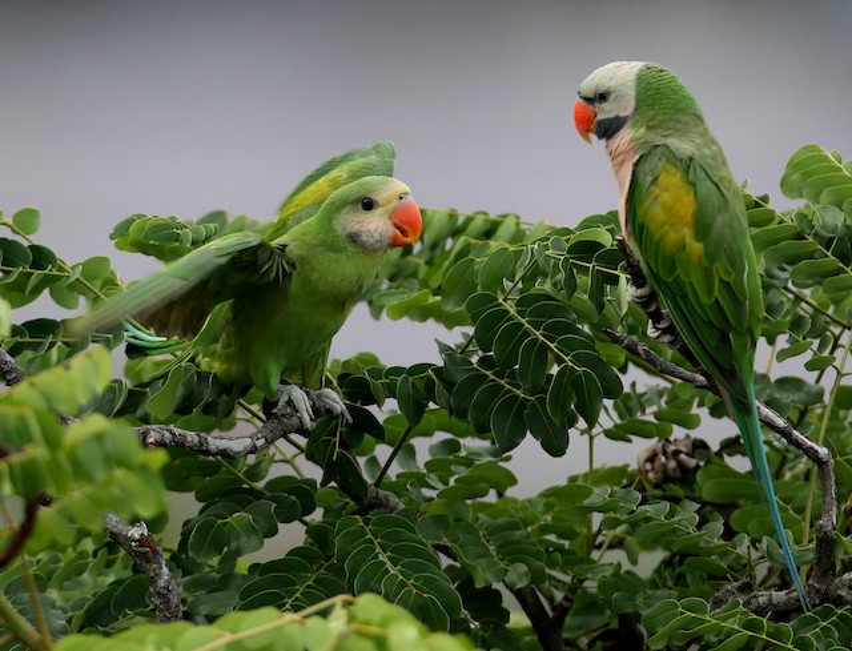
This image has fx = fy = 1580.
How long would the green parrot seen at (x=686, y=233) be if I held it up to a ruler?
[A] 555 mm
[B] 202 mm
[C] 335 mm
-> [C]
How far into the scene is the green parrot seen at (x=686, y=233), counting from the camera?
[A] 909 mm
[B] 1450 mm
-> [A]
